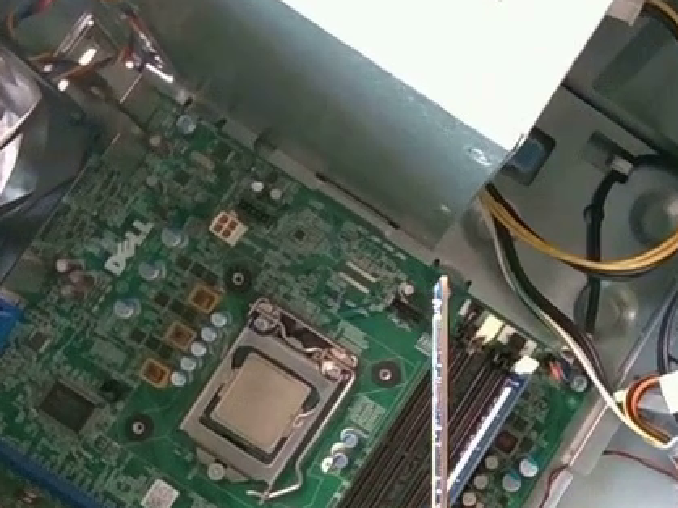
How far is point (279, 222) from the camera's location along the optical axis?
28.5cm

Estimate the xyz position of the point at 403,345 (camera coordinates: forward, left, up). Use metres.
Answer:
(0.276, -0.028, -0.040)

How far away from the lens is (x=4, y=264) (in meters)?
0.231

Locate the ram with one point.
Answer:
(440, 436)

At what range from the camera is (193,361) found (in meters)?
0.268

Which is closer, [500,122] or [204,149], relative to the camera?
[500,122]

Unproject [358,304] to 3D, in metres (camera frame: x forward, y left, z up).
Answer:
(0.278, -0.009, -0.022)

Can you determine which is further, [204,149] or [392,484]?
[204,149]

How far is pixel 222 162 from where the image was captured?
0.289m

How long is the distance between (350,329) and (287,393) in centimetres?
3.8

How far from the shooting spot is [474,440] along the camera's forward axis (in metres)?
0.247

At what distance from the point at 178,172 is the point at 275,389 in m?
0.102

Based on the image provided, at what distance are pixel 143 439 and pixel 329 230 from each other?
4.66 inches

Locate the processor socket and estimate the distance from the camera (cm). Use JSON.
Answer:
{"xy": [262, 405], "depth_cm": 26.7}

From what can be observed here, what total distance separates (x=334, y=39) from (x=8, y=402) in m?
0.217

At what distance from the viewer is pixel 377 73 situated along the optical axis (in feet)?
0.491

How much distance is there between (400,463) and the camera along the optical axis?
0.263m

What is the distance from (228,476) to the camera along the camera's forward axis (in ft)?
0.874

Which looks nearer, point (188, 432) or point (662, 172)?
point (188, 432)
